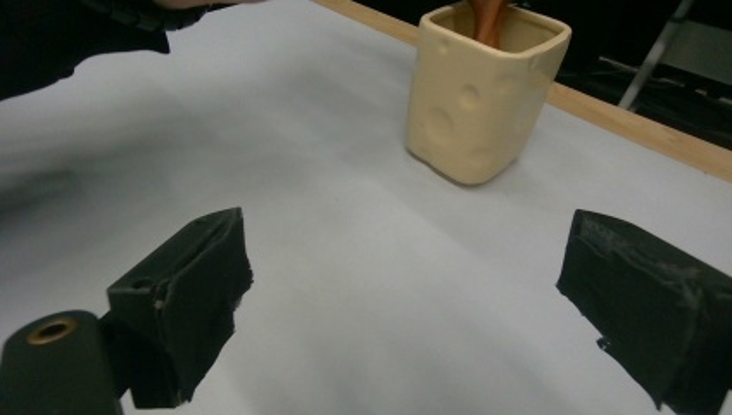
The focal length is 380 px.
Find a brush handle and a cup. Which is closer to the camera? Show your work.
Brush handle: pixel (489, 19), depth: about 27.1 cm
Cup: pixel (482, 92), depth: about 23.7 cm
Comparison: 23.7 < 27.1
Closer to the camera: cup
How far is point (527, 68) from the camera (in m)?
0.227
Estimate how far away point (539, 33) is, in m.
0.268
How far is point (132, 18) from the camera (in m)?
0.215
